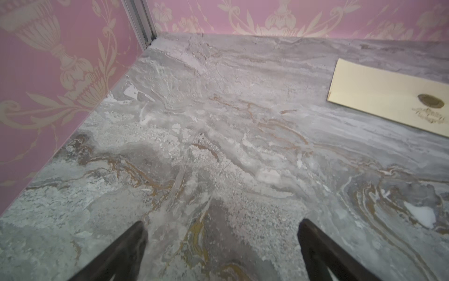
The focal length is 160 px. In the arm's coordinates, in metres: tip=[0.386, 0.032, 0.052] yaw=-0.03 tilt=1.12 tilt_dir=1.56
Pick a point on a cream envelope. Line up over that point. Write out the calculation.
Cream envelope: pixel (389, 107)
Going straight down, the gripper lands at: (224, 238)
Offset right in the image ≈ 0.213 m
Offset up in the image ≈ 0.134 m
Image right, in the arm's axes = (cos(yaw), sin(yaw)) = (cos(-0.03), sin(-0.03)) = (1.000, -0.030)
Image up, in the arm's axes = (-sin(yaw), cos(yaw)) = (0.030, 1.000)
Move = offset right * image right + offset up * image up = 0.213 * (1.000, -0.030) + 0.134 * (0.030, 1.000) = (0.217, 0.128) m
Target = tip + move = (0.386, 0.032) + (0.217, 0.128) = (0.603, 0.160) m
Distance to move = sqrt(0.217^2 + 0.128^2) = 0.252 m
Lined up before moving (within 0.02 m)? 0.252 >= 0.02, so no
